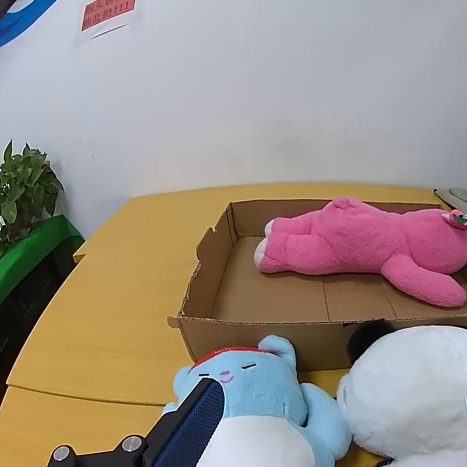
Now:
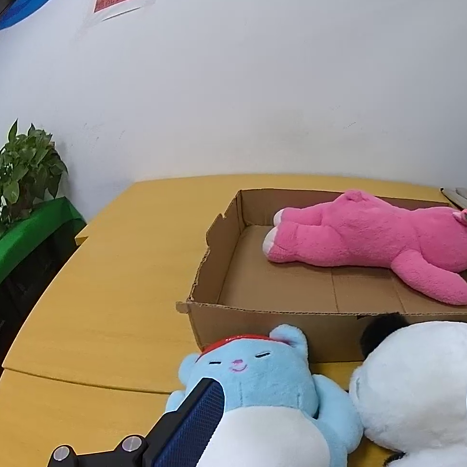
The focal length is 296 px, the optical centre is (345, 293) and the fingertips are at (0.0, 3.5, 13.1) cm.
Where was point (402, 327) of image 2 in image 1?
[387, 333]
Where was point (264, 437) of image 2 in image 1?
[251, 445]
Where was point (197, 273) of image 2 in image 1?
[188, 287]
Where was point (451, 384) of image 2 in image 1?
[436, 390]
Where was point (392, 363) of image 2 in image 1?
[377, 370]
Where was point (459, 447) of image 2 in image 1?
[446, 453]
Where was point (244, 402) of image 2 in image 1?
[231, 412]
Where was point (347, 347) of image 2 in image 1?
[335, 355]
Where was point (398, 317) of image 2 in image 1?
[384, 324]
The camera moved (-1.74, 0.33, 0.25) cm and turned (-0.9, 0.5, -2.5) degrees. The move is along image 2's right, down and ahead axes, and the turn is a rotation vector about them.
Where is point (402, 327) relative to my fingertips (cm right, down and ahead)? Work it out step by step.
Match in image 1: (387, 333)
Lens distortion: too large to triangulate
Depth by eye ≈ 28.4 cm
Right of the camera = (x − centre x) × depth ÷ focal length = (402 − 345) × 28.4 ÷ 296 = 5.5 cm
Down from the camera = (y − centre y) × depth ÷ focal length = (327 − 293) × 28.4 ÷ 296 = 3.3 cm
Offset = (right, down, depth) − fingertips = (5.5, 3.3, 28.4) − (0.0, 3.5, 13.1) = (5.5, -0.2, 15.3) cm
Would the fingertips close on that exact spot? no
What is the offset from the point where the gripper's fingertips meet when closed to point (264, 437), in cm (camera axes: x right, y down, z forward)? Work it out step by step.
Match in image 1: (251, 445)
Lens distortion: too large to triangulate
Depth by eye ≈ 17.8 cm
Right of the camera ≈ -5.5 cm
Down from the camera ≈ 9.7 cm
Offset = (right, down, depth) − fingertips = (-5.5, 9.7, 17.8) − (0.0, 3.5, 13.1) = (-5.5, 6.2, 4.7) cm
Would the fingertips close on that exact spot? no
